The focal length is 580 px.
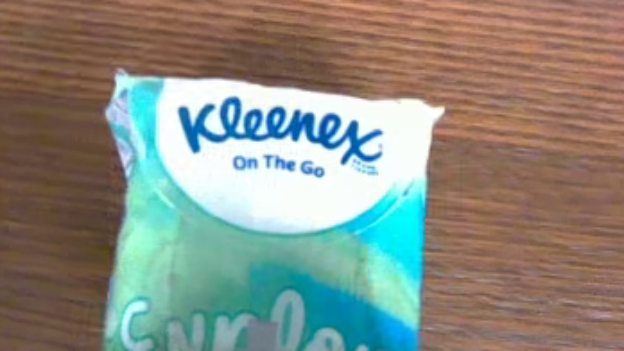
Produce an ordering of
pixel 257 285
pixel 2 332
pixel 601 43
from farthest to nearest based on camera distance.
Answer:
pixel 601 43
pixel 2 332
pixel 257 285

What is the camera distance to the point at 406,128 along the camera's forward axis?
89 mm

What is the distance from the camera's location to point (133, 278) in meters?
0.08

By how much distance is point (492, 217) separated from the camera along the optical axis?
124mm

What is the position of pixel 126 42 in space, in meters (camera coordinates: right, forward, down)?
(-0.040, 0.124, -0.029)

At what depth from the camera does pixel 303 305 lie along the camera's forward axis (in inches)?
3.21

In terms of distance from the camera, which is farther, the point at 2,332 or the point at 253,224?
the point at 2,332

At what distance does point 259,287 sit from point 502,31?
0.279 ft

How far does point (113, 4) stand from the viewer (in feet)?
0.41

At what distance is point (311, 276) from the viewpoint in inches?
3.25

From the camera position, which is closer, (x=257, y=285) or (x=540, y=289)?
(x=257, y=285)

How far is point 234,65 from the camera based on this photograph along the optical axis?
125 mm

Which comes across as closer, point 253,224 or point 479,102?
point 253,224

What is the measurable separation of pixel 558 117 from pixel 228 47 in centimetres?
7.2

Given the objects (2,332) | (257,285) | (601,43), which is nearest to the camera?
(257,285)

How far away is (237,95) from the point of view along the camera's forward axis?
0.291 ft

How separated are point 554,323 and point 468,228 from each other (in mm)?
25

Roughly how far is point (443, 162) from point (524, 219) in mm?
20

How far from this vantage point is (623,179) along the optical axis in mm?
129

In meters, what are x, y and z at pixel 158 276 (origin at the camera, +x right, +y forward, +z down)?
(-0.022, 0.082, 0.015)

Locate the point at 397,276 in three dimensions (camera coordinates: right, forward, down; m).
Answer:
(0.012, 0.085, 0.015)

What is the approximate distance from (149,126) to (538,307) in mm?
86

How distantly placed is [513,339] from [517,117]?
0.152ft
